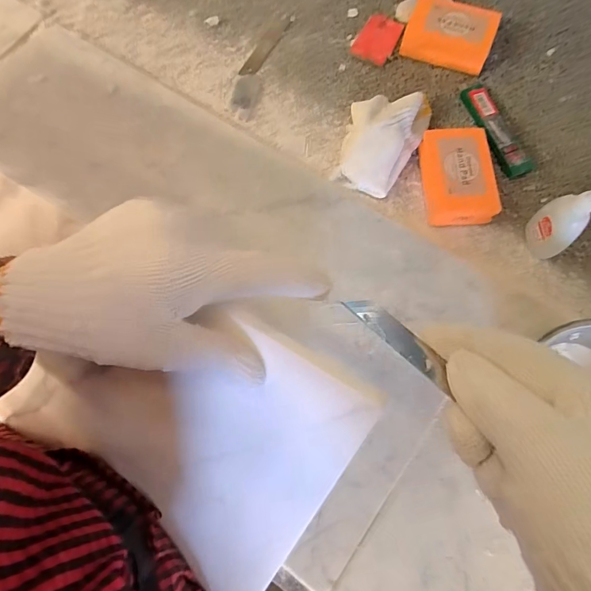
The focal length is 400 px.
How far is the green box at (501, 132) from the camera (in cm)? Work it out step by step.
Opposite edges: (468, 87), (524, 176)
Real size ≈ 11.1 cm
Apparent size = √((524 − 468)² + (176 − 87)²) = 105 px
Distance = focal length × real size ÷ apparent size = 400 × 11.1 ÷ 105 = 42.3 cm
